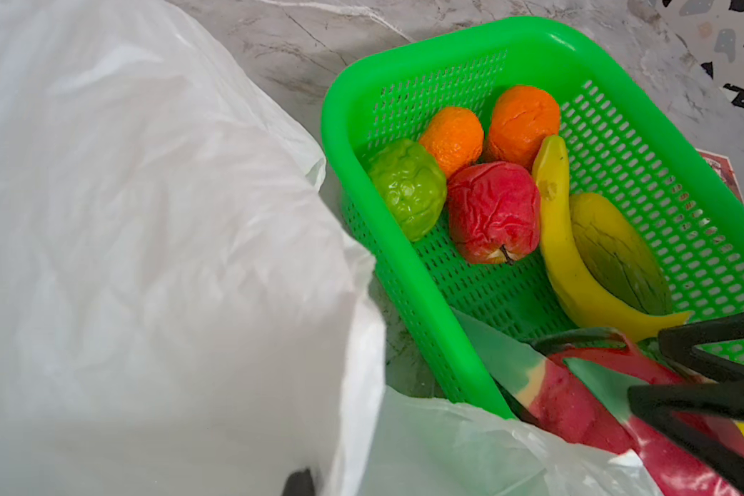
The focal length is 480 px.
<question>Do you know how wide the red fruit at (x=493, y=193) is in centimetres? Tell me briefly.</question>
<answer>roughly 6.3cm</answer>
